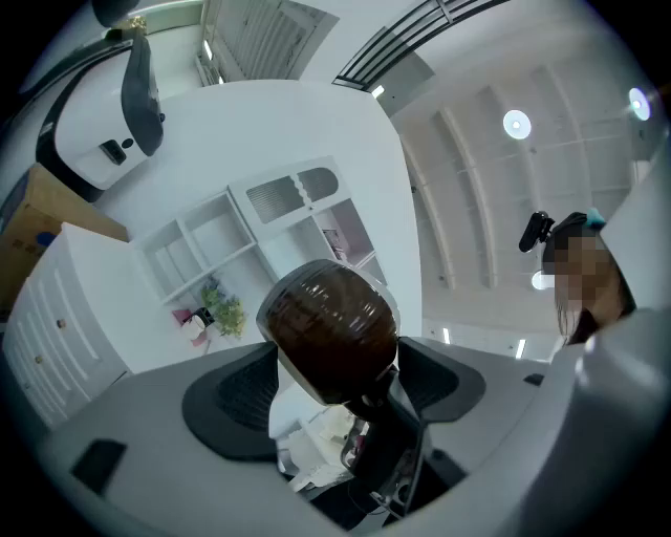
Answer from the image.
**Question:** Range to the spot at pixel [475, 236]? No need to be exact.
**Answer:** 3.8 metres

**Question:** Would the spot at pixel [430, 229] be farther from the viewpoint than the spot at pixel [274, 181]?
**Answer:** Yes

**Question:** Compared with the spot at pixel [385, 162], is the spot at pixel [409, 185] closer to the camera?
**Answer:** No

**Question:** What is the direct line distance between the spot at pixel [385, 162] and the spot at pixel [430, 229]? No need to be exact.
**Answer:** 3.8 metres

